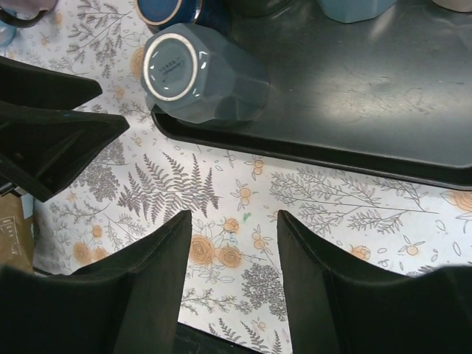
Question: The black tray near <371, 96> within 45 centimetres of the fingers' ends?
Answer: yep

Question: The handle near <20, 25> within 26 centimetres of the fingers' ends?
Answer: nope

